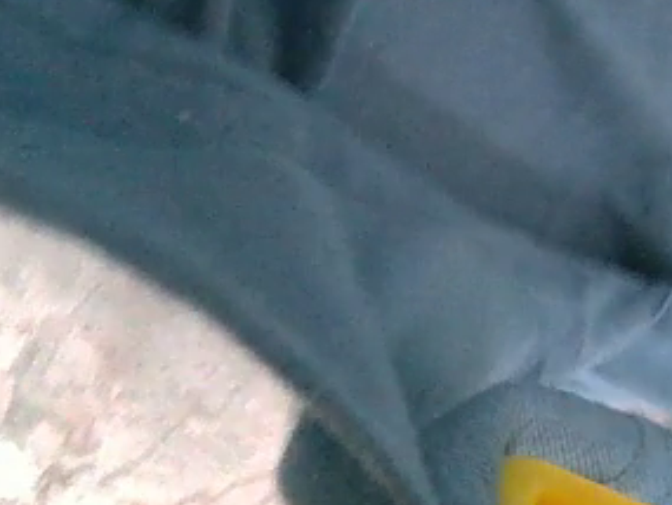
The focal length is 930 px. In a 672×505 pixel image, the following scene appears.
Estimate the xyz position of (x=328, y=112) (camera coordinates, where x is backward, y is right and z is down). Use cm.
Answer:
(-22.6, -0.1, -3.4)

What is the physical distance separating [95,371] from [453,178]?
11.0 cm

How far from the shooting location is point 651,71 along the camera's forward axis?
29.2 cm

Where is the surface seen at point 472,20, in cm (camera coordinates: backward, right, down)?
(-24.8, 3.7, -6.4)

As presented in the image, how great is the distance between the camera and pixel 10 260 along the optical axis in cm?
20.2

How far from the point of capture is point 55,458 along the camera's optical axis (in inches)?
8.94

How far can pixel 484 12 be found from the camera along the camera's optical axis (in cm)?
24.9

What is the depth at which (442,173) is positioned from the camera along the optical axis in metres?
0.265

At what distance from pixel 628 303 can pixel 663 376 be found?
4.7cm

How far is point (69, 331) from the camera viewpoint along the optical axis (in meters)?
0.217

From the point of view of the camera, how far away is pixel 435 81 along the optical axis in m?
0.250

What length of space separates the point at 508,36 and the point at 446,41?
0.023m

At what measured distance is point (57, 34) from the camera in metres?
0.175

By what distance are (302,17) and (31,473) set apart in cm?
11.9

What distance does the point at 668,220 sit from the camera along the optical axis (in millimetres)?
320

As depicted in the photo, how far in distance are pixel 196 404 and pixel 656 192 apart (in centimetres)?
17.2

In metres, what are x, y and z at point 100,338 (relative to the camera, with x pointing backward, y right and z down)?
(-0.222, -0.053, 0.019)
